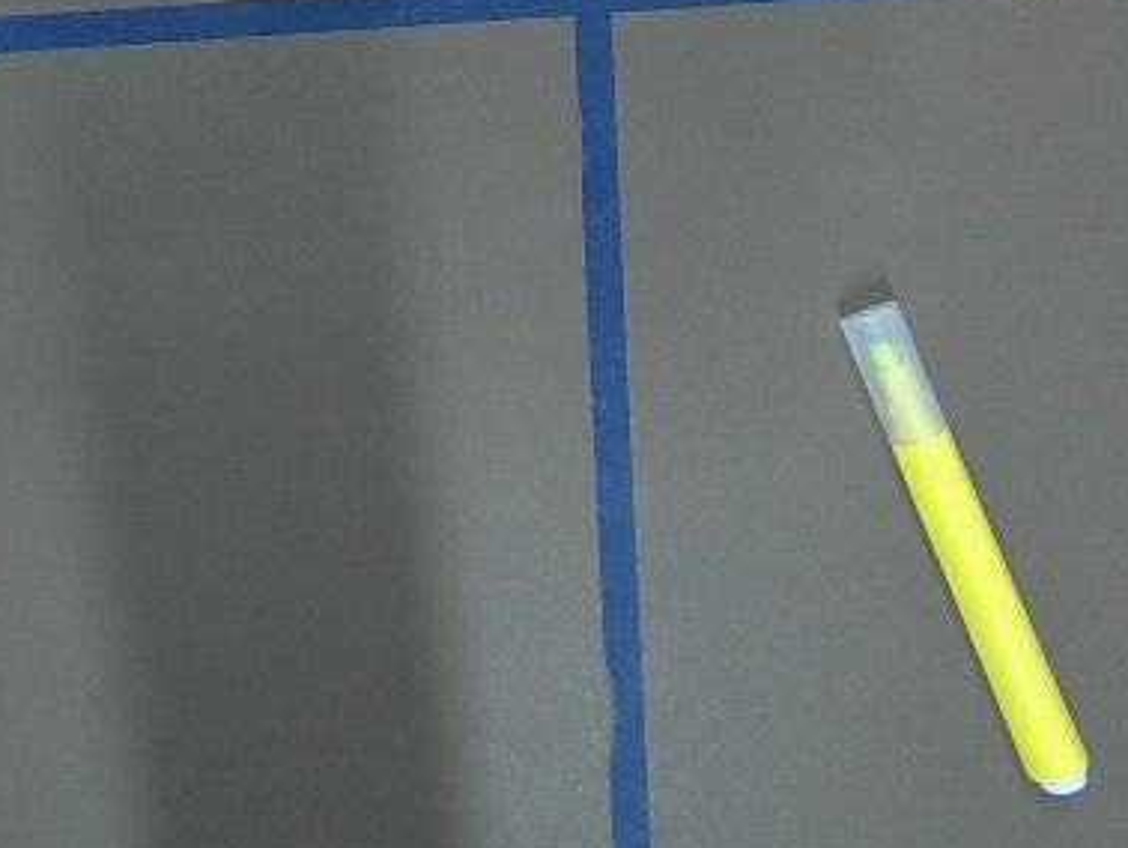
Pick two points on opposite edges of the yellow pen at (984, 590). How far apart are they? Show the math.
Real size ≈ 13.8 cm
Edges: (865, 303), (1069, 794)
Size in the image = √((1069 - 865)² + (794 - 303)²) = 532 px
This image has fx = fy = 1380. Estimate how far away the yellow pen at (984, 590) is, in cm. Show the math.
Depth = focal length × real size / size in the image = 1380 × 13.8 / 532 = 35.8 cm
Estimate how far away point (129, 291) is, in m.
0.384
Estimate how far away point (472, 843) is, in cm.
38.1
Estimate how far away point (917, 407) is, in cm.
36.0
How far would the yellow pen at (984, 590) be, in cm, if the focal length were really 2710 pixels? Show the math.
Depth = focal length × real size / size in the image = 2710 × 13.8 / 532 = 70.3 cm
